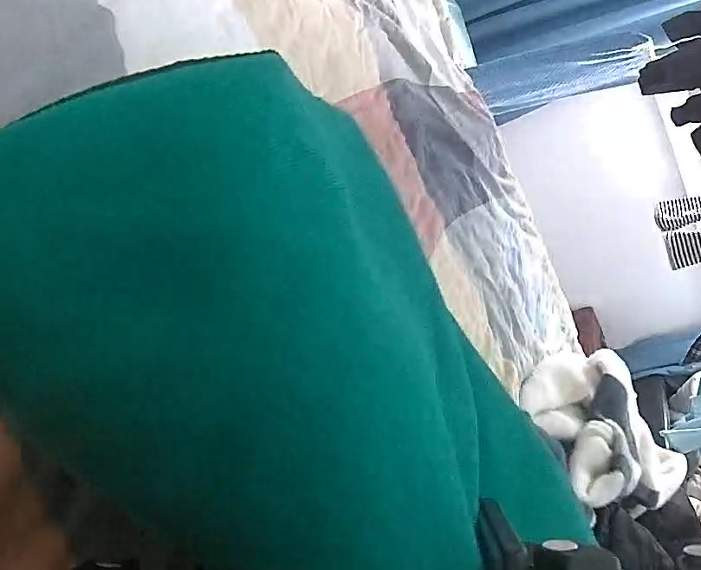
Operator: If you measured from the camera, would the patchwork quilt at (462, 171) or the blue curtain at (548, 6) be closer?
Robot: the patchwork quilt
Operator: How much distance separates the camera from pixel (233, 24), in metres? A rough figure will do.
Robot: 0.47 m
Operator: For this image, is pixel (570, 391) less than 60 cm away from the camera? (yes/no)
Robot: no
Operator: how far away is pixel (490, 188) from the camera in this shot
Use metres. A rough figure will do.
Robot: 0.90 m
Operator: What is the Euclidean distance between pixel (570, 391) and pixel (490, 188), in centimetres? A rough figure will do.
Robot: 31 cm
